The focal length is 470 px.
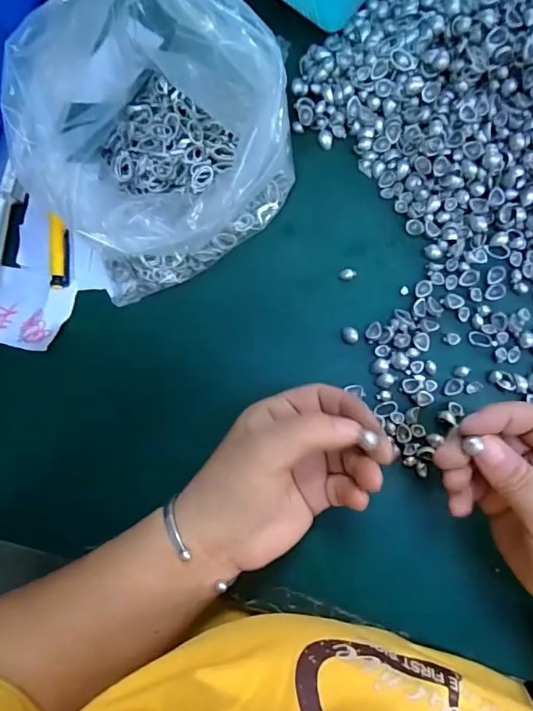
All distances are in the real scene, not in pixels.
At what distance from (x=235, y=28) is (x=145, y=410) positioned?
0.231 meters

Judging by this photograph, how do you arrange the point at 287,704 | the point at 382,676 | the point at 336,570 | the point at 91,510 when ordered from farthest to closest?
the point at 91,510
the point at 336,570
the point at 382,676
the point at 287,704

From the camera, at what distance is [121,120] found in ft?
1.059

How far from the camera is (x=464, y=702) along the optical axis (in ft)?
0.635

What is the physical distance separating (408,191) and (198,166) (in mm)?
137

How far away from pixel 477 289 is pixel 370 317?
7.1 centimetres

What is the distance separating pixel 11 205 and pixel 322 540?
303 millimetres

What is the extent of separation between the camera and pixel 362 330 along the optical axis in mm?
311

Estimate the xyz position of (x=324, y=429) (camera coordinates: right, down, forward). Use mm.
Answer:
(29, 37, 230)

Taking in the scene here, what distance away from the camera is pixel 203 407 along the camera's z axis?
0.340 m

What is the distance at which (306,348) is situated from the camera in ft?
1.068

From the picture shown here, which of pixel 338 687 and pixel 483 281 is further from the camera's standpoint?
pixel 483 281

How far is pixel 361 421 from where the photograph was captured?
24.5cm

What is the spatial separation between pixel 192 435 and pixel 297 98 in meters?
0.242

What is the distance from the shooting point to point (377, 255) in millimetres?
319

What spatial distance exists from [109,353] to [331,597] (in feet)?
0.718

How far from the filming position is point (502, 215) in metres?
0.305

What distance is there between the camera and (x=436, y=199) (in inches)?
12.30

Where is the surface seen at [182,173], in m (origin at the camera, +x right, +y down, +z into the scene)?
(-0.052, -0.115, 0.314)

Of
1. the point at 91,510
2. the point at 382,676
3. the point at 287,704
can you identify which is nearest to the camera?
the point at 287,704

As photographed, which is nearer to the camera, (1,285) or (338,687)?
(338,687)

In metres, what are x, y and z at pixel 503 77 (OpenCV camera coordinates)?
(0.145, -0.168, 0.292)
